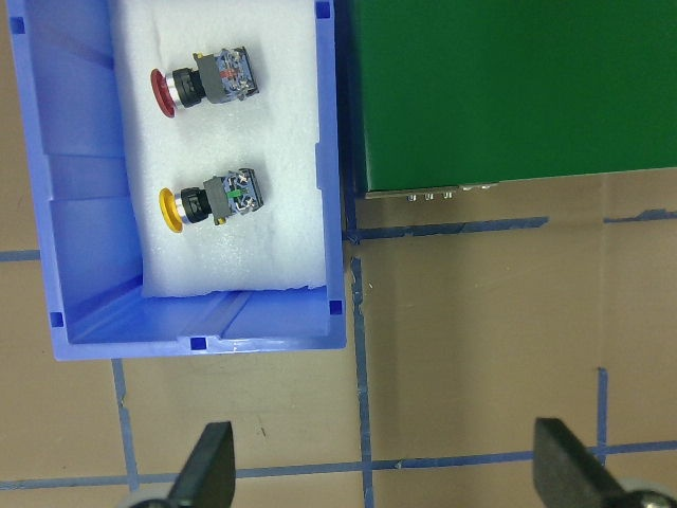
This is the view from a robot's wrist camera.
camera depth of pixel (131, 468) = 52.9 cm
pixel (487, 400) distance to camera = 51.7 cm
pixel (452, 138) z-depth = 40.2 cm
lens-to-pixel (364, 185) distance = 41.1 cm
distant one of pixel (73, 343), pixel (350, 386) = pixel (350, 386)
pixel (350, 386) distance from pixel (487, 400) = 14.4 cm
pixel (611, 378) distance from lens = 51.3 cm
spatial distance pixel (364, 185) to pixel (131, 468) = 39.6 cm
